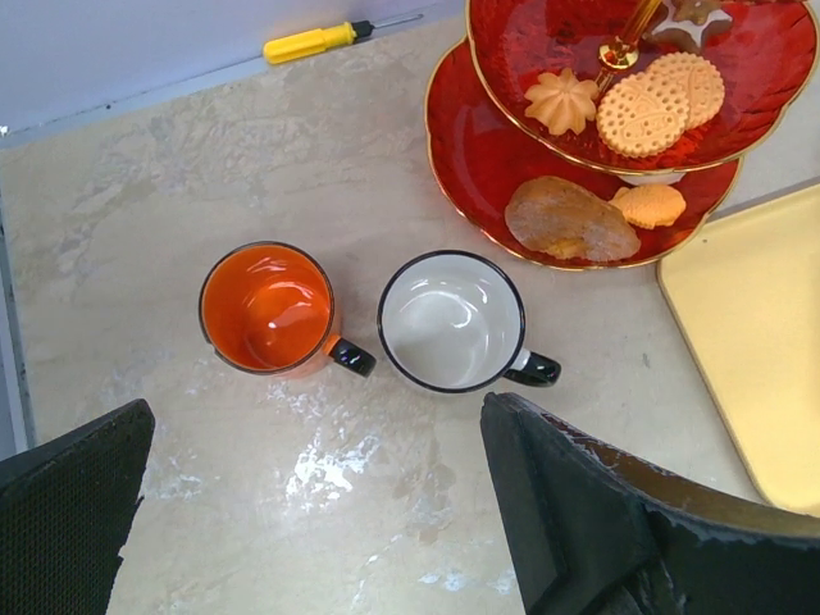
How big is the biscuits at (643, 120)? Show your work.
True size ~ 4.7 cm
Edge pixels: (643, 73), (643, 155)
Apparent size = 155 - 73 = 82 px
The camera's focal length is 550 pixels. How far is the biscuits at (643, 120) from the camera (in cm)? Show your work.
Distance = focal length * true size / apparent size = 550 * 4.7 / 82 = 31.5 cm
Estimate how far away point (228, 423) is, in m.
0.43
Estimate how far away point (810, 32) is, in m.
0.30
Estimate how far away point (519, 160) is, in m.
0.45
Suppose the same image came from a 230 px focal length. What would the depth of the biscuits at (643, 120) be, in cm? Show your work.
Distance = focal length * true size / apparent size = 230 * 4.7 / 82 = 13.2 cm
